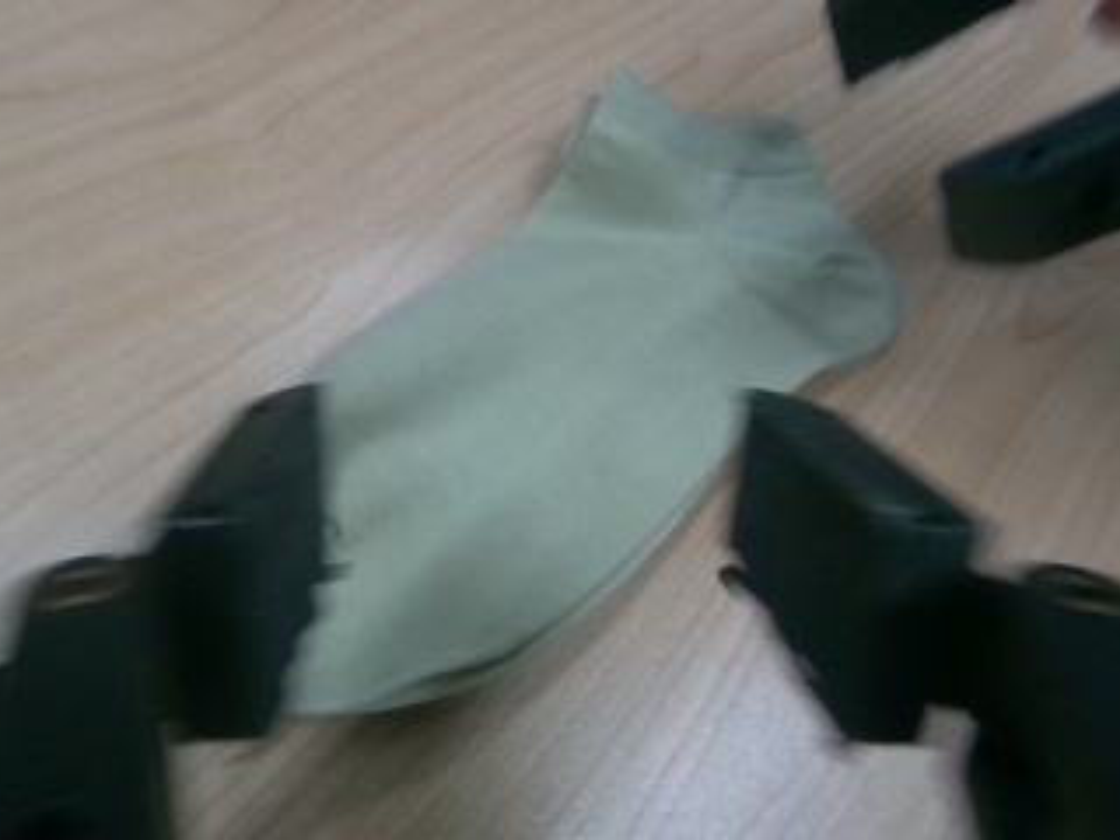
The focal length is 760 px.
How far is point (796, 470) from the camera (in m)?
0.082
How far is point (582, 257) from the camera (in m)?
0.192
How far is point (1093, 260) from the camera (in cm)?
22.9
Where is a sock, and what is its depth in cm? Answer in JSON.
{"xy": [561, 404], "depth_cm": 17.2}
